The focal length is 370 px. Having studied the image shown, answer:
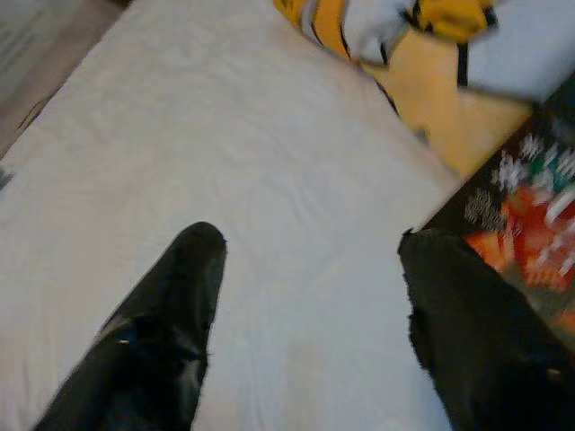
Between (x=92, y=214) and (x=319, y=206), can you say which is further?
(x=92, y=214)

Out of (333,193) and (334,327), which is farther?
(333,193)

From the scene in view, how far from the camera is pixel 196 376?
0.070 meters

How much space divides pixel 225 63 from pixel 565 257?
47.0 cm

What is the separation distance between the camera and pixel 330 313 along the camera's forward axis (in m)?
0.222

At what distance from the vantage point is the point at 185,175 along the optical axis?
15.32 inches

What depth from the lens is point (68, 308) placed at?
358 millimetres

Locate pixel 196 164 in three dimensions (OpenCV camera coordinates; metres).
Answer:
(-0.098, -0.051, 0.391)

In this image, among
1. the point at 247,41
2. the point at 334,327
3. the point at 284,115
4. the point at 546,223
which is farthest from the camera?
the point at 247,41

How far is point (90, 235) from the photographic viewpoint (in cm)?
41.5

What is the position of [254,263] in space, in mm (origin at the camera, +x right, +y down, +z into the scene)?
(-25, 38, 273)

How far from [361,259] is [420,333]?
14.3 cm

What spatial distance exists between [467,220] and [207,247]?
0.147 meters

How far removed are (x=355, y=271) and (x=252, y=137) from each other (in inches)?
7.75

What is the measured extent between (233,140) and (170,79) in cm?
27.1

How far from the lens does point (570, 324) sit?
0.142 m

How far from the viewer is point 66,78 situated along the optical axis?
0.935 m

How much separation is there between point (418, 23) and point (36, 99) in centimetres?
96.6

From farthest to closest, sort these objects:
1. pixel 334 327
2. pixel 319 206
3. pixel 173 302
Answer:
1. pixel 319 206
2. pixel 334 327
3. pixel 173 302

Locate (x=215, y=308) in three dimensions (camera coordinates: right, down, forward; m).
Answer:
(-0.017, 0.023, 0.086)

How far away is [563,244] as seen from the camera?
156 mm

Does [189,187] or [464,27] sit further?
[189,187]

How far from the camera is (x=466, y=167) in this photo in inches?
7.98
